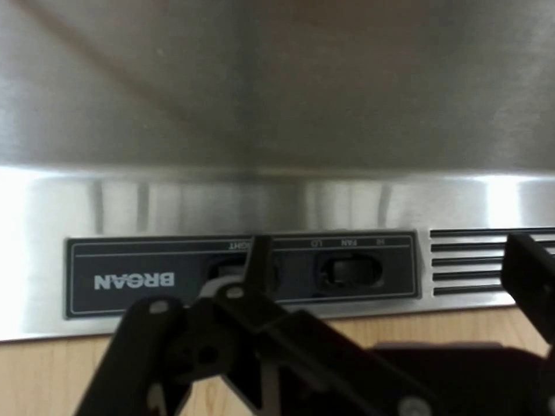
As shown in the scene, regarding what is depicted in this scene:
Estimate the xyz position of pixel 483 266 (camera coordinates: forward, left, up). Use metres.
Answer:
(0.191, -0.095, -0.027)

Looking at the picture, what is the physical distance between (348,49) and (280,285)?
0.099m

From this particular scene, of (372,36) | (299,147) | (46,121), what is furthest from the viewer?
(299,147)

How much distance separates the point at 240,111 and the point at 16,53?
0.197 ft

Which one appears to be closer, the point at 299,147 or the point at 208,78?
the point at 208,78

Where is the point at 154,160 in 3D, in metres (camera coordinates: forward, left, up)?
(0.169, 0.047, 0.019)

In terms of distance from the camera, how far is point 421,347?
9.6cm

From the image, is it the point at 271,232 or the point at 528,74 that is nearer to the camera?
the point at 528,74

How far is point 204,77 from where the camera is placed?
0.402 feet

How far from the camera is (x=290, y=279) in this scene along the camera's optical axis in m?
0.177

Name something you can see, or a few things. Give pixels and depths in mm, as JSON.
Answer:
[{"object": "fan switch", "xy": [352, 271], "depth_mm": 176}, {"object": "light switch", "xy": [231, 268], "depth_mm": 172}]

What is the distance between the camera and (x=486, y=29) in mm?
105

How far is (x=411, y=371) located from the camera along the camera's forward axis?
0.277 feet

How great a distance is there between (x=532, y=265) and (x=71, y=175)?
16.8 centimetres

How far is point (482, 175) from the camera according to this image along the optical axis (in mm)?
194

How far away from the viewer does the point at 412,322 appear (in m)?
0.186

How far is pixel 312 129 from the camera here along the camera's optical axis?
0.498ft
